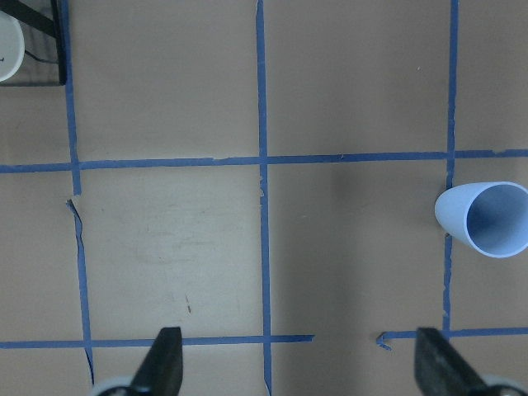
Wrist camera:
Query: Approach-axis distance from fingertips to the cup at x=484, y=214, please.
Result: 32.1 cm
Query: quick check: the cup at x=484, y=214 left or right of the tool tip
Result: Right
